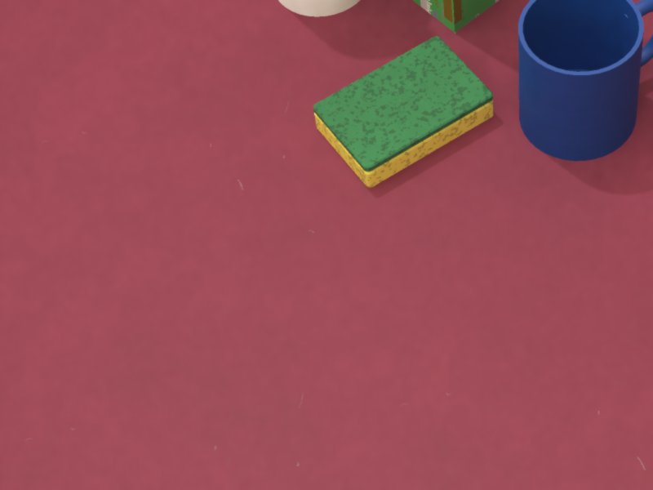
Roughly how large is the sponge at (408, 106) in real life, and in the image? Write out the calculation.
Actual size ≈ 11.1 cm
Endpoints: (335, 150), (471, 70)
Size in the image = √((471 − 335)² + (150 − 70)²) = 158 px
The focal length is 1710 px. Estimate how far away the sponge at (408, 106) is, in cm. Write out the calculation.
Distance = focal length × actual size ÷ size in the image = 1710 × 11.1 ÷ 158 = 120.1 cm
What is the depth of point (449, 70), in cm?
120.5
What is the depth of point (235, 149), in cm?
121.7
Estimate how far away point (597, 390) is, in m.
1.079
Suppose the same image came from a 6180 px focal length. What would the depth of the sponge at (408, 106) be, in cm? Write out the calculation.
Distance = focal length × actual size ÷ size in the image = 6180 × 11.1 ÷ 158 = 434.2 cm
